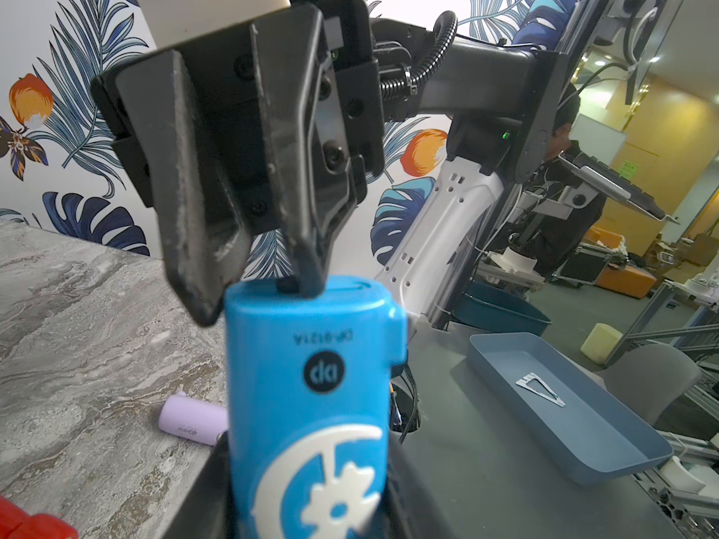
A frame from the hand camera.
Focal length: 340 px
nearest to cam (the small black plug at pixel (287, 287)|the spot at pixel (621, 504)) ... The small black plug at pixel (287, 287)
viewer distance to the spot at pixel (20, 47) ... 0.489 m
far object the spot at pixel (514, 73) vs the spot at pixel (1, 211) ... The spot at pixel (1, 211)
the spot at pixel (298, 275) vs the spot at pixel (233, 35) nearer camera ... The spot at pixel (298, 275)
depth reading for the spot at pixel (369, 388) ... 0.068 m
